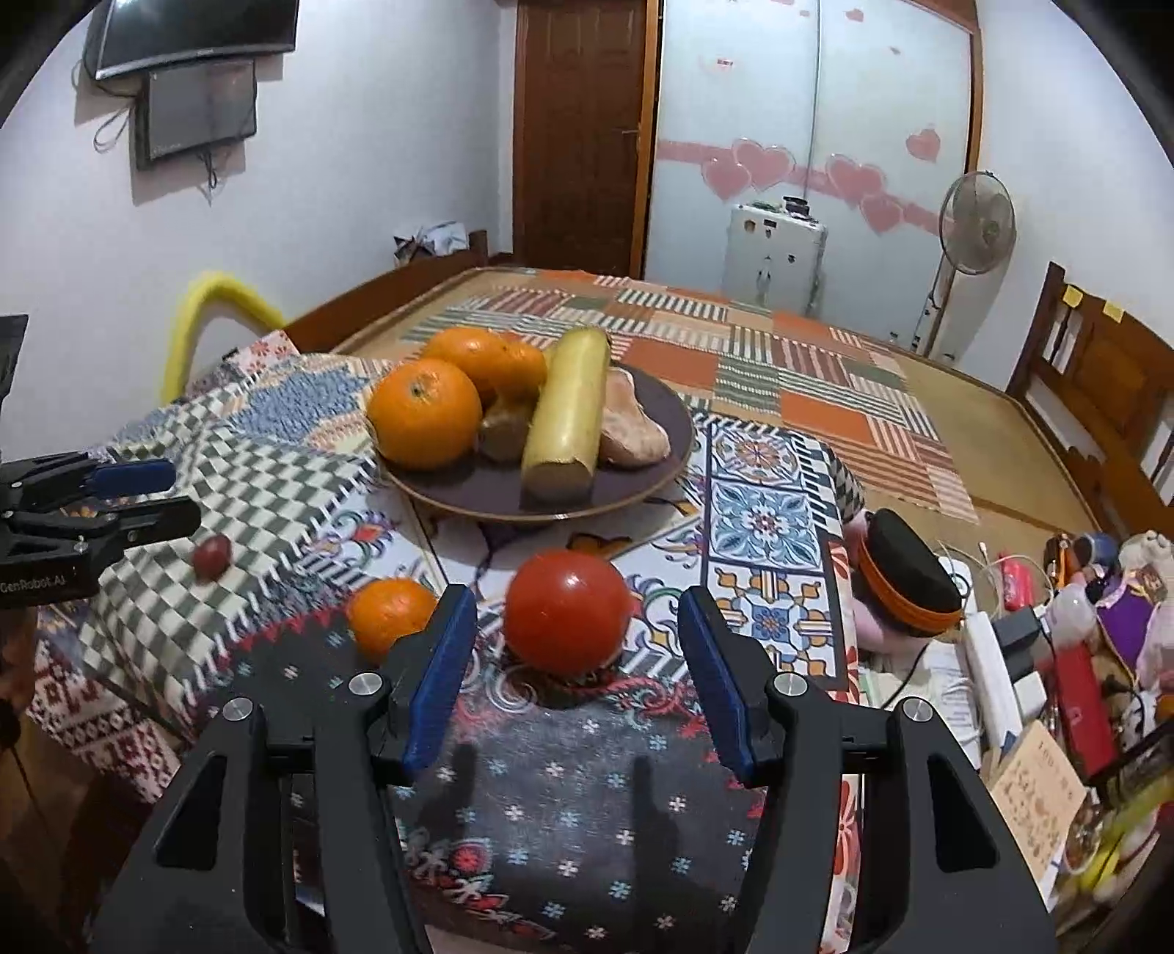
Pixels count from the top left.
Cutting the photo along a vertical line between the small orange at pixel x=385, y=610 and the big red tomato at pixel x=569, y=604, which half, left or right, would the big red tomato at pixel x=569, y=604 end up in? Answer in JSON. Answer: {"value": "right"}
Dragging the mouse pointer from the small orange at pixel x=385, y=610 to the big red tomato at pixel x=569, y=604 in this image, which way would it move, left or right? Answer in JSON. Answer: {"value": "right"}
